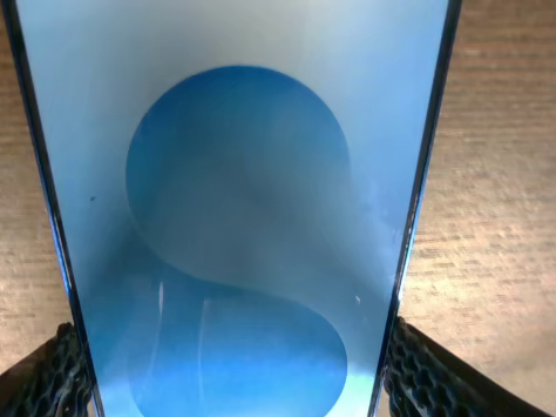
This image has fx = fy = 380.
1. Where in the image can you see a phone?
(239, 212)
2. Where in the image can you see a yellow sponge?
Not found
